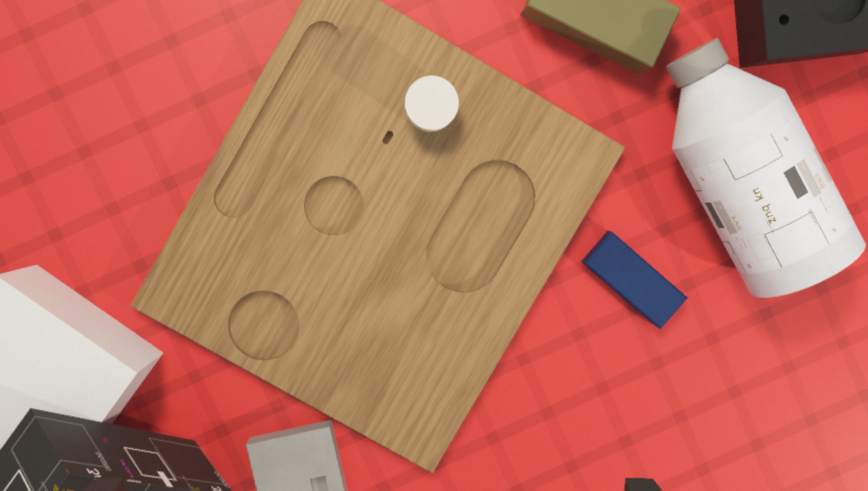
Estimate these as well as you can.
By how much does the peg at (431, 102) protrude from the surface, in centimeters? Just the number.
2.4
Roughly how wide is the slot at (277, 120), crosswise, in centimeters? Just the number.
2.2
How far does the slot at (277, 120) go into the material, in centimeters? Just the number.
0.4
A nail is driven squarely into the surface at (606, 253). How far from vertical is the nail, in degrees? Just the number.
0
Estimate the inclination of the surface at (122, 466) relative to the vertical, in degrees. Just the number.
0
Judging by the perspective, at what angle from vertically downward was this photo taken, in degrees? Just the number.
5
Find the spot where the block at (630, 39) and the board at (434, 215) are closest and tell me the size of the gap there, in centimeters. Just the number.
3.4
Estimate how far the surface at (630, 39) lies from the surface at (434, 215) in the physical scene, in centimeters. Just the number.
14.2
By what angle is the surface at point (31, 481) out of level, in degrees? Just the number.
41
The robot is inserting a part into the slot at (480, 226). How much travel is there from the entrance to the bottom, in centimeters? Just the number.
0.5
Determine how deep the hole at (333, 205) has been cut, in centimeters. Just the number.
0.4
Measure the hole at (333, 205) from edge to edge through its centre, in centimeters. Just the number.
3.3
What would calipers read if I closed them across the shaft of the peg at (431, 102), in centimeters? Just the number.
2.8
